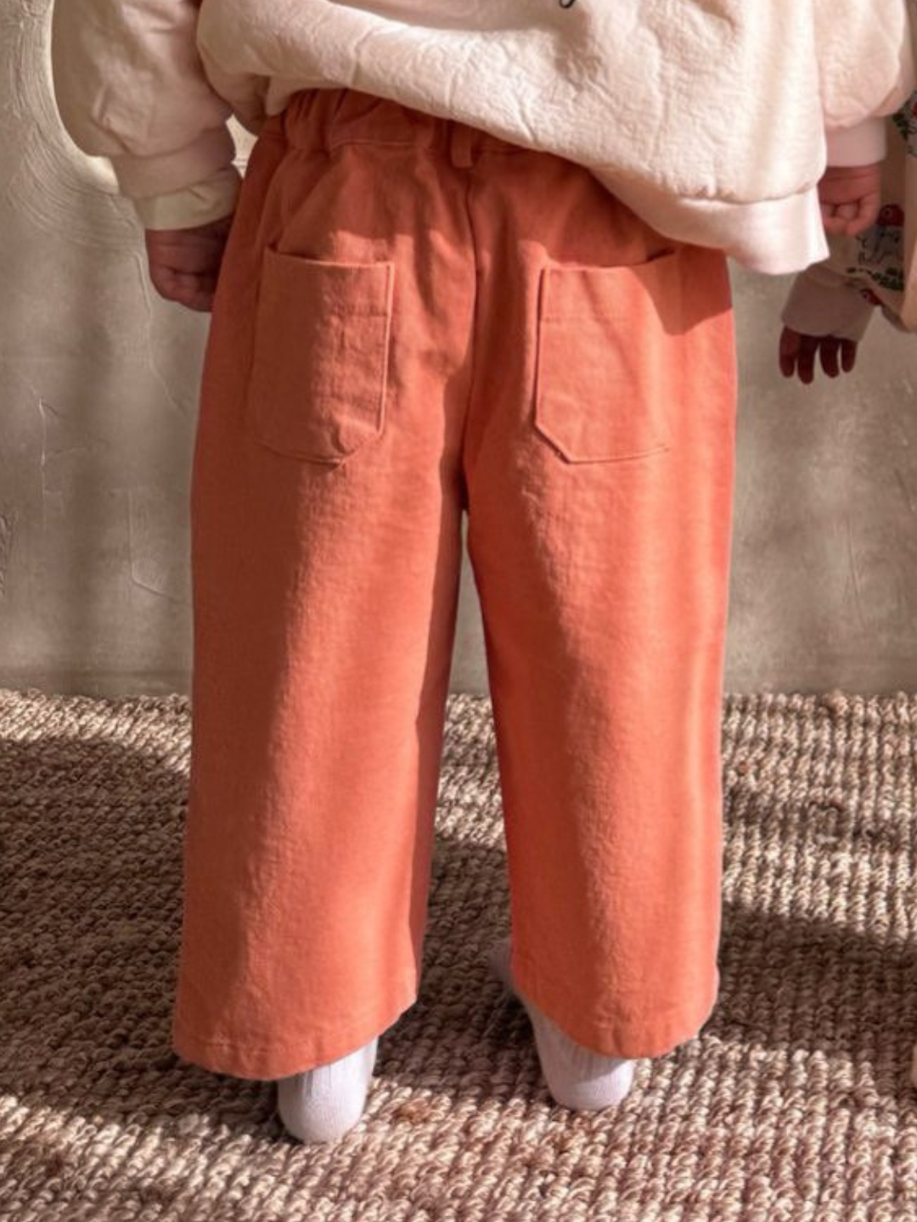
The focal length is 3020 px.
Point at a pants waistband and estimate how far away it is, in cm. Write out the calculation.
Pixel: (377, 126)
Edge pixels: (272, 116), (526, 150)
Size in the image = √((526 - 272)² + (150 - 116)²) = 256 px
Actual size ≈ 12.0 cm
Distance = focal length · actual size / size in the image = 3020 · 12.0 / 256 = 141.6 cm
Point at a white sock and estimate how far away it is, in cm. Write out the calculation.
Pixel: (567, 1056)
Edge pixels: (491, 952), (610, 1106)
Size in the image = √((610 - 491)² + (1106 - 952)²) = 195 px
Actual size ≈ 10.2 cm
Distance = focal length · actual size / size in the image = 3020 · 10.2 / 195 = 158.0 cm
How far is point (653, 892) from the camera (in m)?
1.52
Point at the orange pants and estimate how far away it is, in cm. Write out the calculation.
Pixel: (357, 567)
Edge pixels: (379, 1029), (460, 127)
Size in the image = √((460 - 379)² + (1029 - 127)²) = 906 px
Actual size ≈ 44.2 cm
Distance = focal length · actual size / size in the image = 3020 · 44.2 / 906 = 147.3 cm
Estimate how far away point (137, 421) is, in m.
2.17
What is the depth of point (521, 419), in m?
1.43
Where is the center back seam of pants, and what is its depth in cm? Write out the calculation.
Pixel: (474, 339)
Edge pixels: (469, 517), (475, 158)
Size in the image = √((475 - 469)² + (517 - 158)²) = 359 px
Actual size ≈ 17.0 cm
Distance = focal length · actual size / size in the image = 3020 · 17.0 / 359 = 143.0 cm
